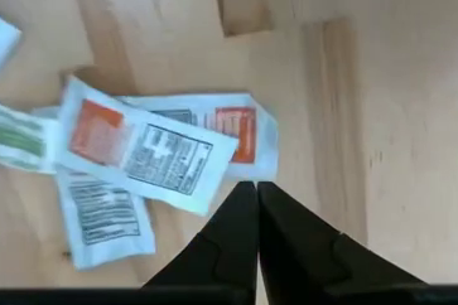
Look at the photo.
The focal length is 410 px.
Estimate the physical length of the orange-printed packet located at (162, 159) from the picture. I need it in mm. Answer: 62
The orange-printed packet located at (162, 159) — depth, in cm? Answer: 15.0
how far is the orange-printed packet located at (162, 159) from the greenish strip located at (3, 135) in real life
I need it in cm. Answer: 5.6
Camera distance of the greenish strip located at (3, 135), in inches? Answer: 5.7
